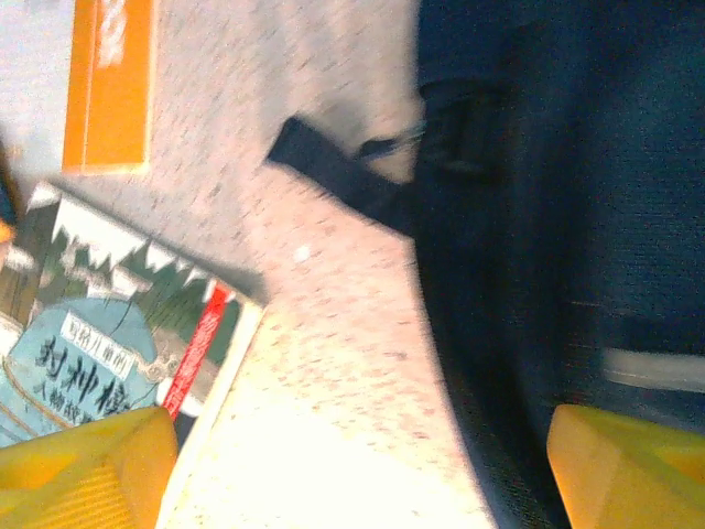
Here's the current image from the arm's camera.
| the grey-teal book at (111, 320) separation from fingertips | 21 cm |
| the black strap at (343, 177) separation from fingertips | 14 cm |
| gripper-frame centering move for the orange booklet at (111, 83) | 15 cm left, 6 cm up |
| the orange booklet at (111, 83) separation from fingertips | 27 cm |
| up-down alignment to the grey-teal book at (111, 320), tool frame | 6 cm down |
